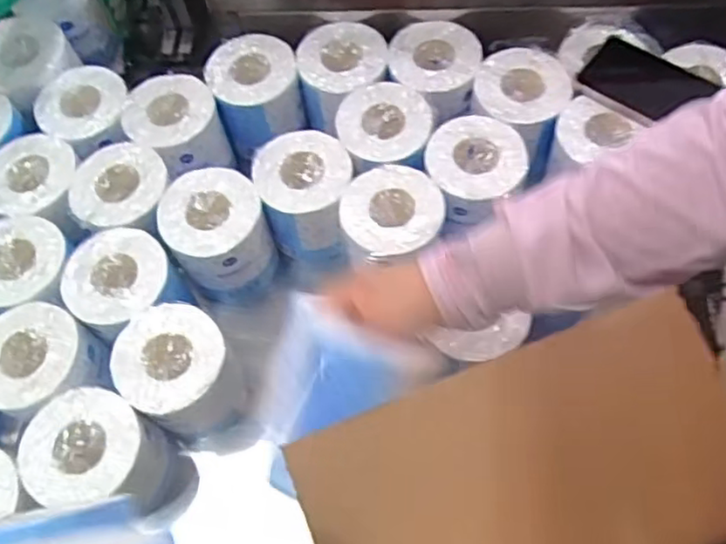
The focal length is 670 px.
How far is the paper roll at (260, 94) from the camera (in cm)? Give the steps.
Endpoints: (262, 34), (247, 172)
Physical span ≈ 15.9 cm
Span in the image = √((262 − 247)² + (172 − 34)²) = 139 px
Distance from the camera = focal length × physical span / span in the image = 670 × 15.9 / 139 = 76.6 cm
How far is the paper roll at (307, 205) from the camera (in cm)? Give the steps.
Endpoints: (305, 130), (305, 263)
Physical span ≈ 14.2 cm
Span in the image = 263 − 130 = 133 px
Distance from the camera = focal length × physical span / span in the image = 670 × 14.2 / 133 = 71.5 cm
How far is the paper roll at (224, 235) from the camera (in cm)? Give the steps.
Endpoints: (218, 167), (219, 301)
Physical span ≈ 13.8 cm
Span in the image = √((219 − 218)² + (301 − 167)²) = 134 px
Distance from the camera = focal length × physical span / span in the image = 670 × 13.8 / 134 = 69.0 cm
